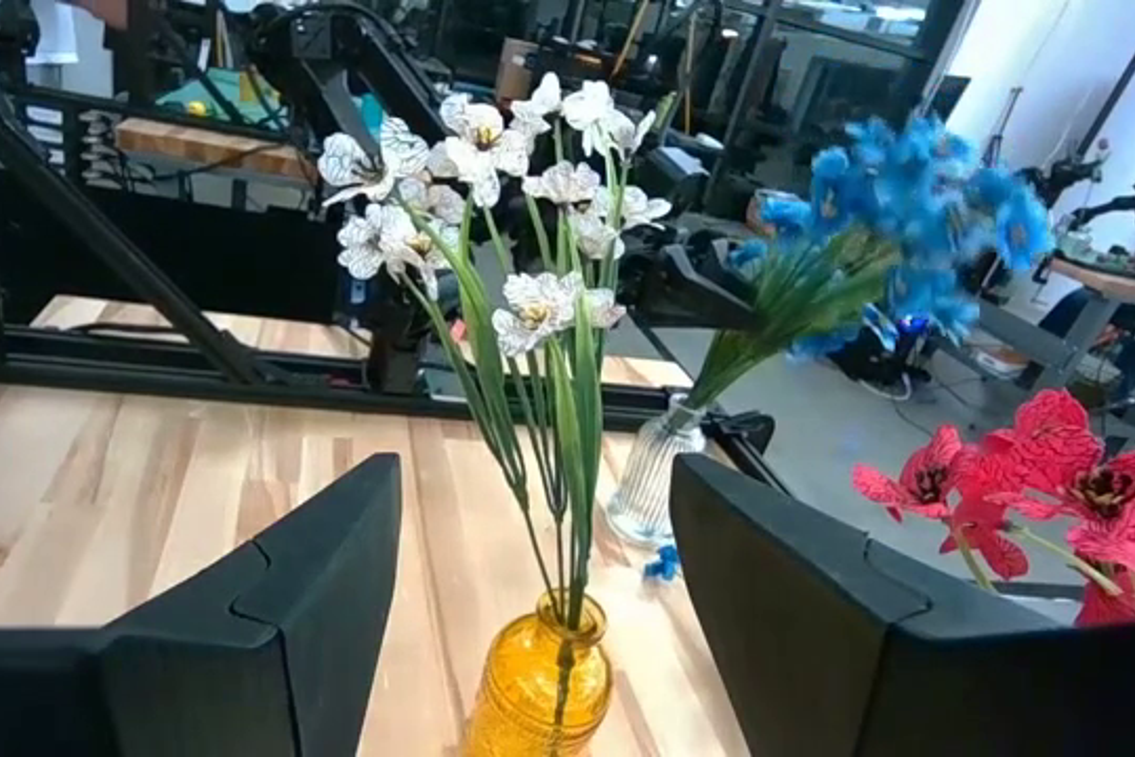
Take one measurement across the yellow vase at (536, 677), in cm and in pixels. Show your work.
Real span ≈ 6.1 cm
Opposite edges: (484, 672), (610, 684)
Span in the image = √((610 - 484)² + (684 - 672)²) = 127 px
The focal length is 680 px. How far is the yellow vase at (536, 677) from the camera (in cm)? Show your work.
Distance = focal length · real span / span in the image = 680 · 6.1 / 127 = 32.7 cm
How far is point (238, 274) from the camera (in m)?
1.578
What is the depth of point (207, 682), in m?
0.044
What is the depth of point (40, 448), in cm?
52.2
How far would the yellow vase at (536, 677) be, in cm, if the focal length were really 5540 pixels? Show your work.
Distance = focal length · real span / span in the image = 5540 · 6.1 / 127 = 266.1 cm
